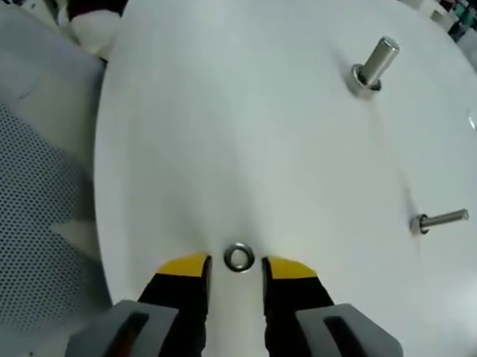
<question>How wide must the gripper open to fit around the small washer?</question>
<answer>1.9 centimeters.</answer>
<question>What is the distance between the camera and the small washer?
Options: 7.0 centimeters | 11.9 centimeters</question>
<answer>11.9 centimeters</answer>
